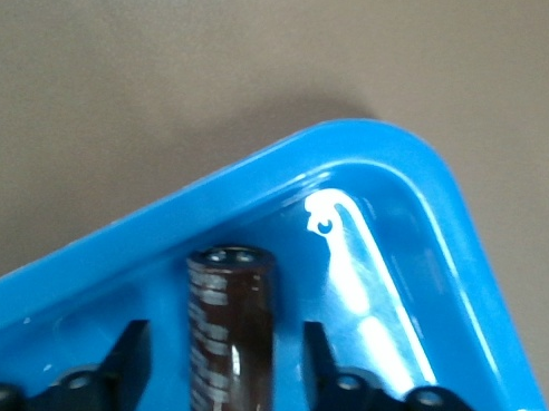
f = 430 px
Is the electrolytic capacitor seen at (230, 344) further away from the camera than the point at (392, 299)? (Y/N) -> N
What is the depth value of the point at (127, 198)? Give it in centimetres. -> 15.4 centimetres
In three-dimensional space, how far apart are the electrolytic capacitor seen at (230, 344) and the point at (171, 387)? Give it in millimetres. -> 51 millimetres
